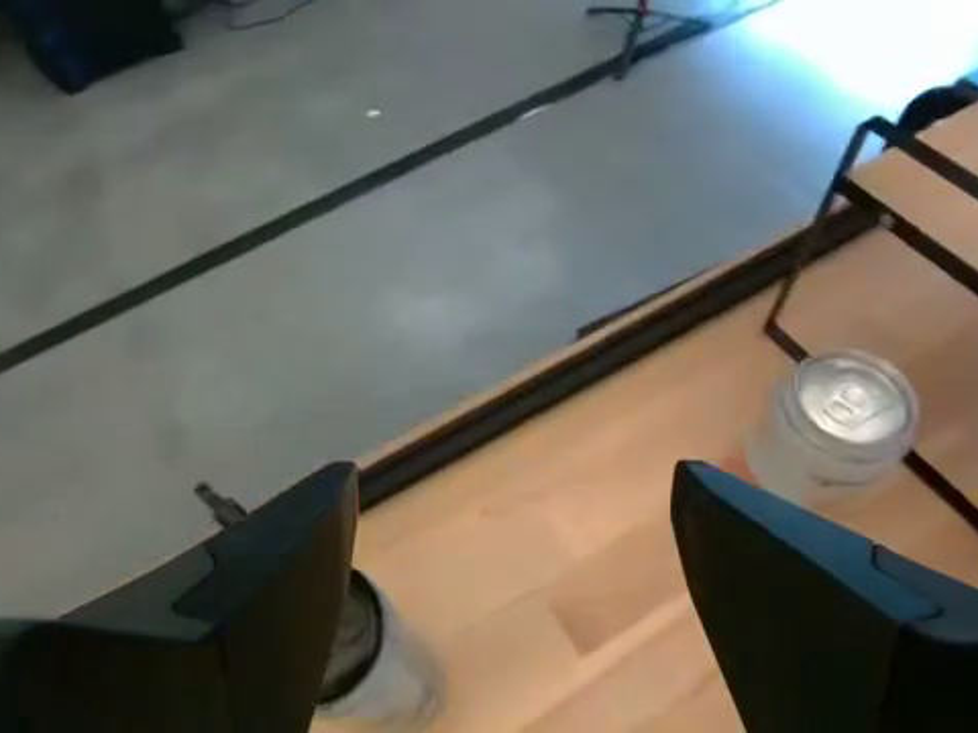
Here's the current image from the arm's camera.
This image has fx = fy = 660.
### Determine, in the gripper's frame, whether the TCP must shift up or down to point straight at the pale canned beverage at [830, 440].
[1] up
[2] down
[2]

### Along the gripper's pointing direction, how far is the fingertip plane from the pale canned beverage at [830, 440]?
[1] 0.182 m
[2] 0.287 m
[1]

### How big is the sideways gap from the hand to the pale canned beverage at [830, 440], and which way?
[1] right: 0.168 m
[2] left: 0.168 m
[1]

